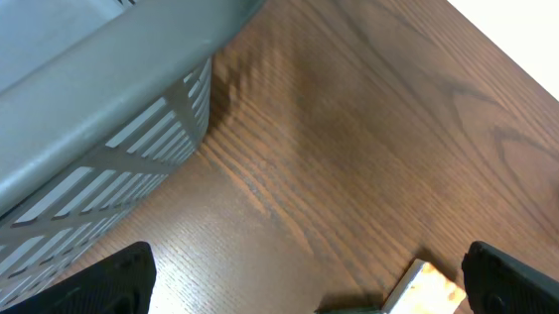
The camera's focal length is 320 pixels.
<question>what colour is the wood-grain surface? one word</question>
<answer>brown</answer>
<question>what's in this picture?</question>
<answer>a grey plastic basket with slotted sides sits on a dark brown wood-grain surface, with black gripper tips and a small pale block-like object at the bottom edge.</answer>
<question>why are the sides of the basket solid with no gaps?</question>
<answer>they aren't, they have slots</answer>
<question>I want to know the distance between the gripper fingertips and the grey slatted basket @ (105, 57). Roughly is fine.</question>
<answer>3 inches</answer>
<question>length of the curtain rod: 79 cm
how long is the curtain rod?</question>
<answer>79 cm</answer>
